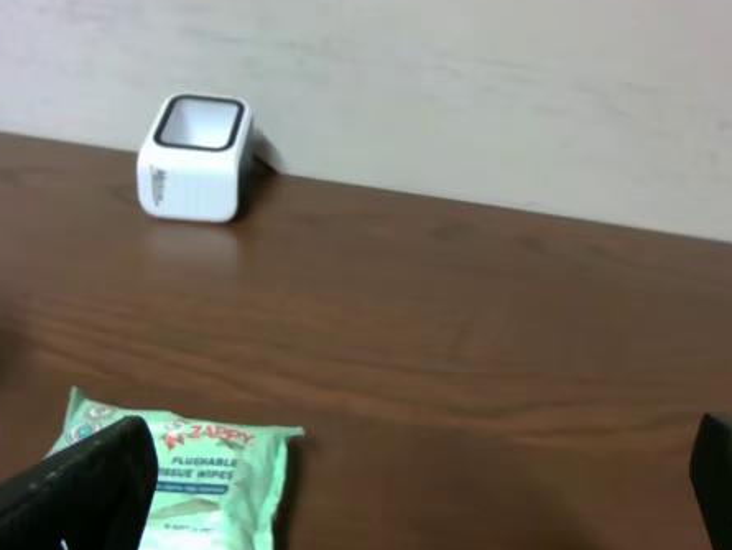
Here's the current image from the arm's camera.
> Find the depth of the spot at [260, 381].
Approx. 339 millimeters.
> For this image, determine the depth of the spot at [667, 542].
Approx. 255 millimeters.
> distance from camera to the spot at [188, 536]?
Approx. 223 millimeters.
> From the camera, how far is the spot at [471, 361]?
Approx. 366 millimeters.
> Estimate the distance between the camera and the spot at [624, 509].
Approx. 270 millimeters.
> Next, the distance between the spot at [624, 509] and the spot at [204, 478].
Approx. 212 millimeters.
